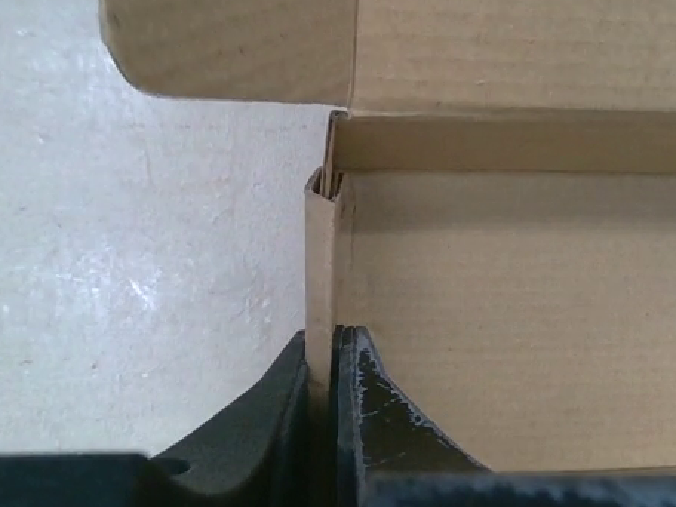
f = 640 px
Is the surface at <657, 288> located more distant from the camera compared to the surface at <546, 46>? Yes.
Camera distance of the surface at <89, 347>? 20.7 cm.
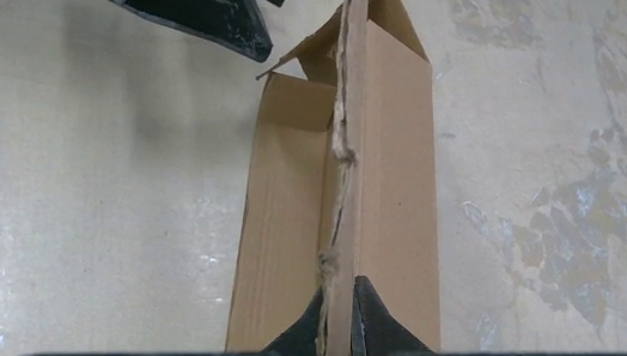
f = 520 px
Is the surface at <419, 24> located more distant from the camera compared to the surface at <613, 222>? Yes.
Camera distance of the surface at <551, 100>? 39.7 cm.
